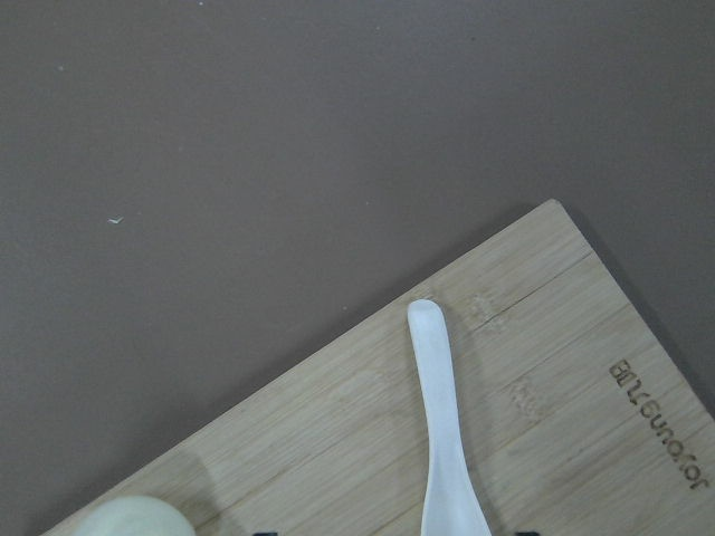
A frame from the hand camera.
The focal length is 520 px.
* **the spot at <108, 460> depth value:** 267 mm
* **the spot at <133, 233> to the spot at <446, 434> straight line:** 193 mm
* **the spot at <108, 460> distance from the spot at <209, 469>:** 59 mm
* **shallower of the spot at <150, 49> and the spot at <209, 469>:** the spot at <209, 469>
